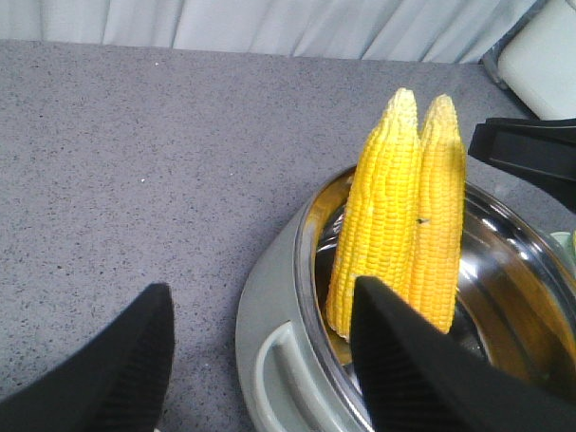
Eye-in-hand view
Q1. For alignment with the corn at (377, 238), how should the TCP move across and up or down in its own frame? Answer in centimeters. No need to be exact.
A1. 8 cm right, then 7 cm down

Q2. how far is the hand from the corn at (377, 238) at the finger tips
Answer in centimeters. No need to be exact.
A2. Approximately 21 cm

